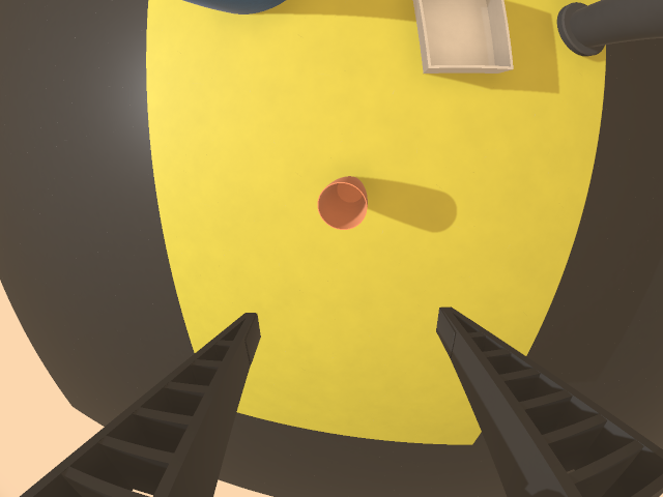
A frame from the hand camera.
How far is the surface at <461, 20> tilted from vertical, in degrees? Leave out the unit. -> 90
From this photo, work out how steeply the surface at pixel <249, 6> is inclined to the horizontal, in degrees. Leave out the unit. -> 85
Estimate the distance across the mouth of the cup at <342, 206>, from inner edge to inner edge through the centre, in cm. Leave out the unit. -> 6
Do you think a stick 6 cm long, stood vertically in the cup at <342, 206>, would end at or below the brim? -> Yes.
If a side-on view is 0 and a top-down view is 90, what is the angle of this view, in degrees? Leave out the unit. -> 62
